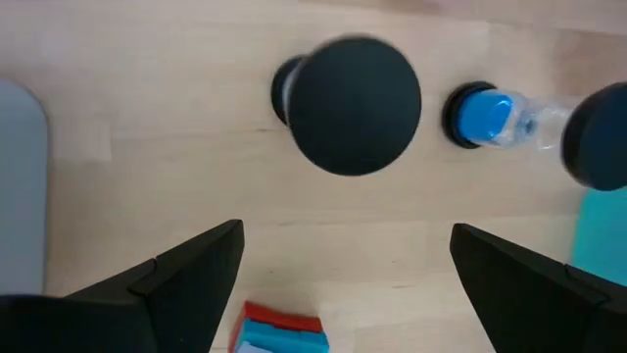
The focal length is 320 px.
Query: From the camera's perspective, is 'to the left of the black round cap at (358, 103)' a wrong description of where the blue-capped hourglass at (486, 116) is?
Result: yes
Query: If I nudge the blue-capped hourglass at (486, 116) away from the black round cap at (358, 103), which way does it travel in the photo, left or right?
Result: right
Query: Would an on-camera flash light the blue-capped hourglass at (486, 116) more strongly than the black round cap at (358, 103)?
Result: no
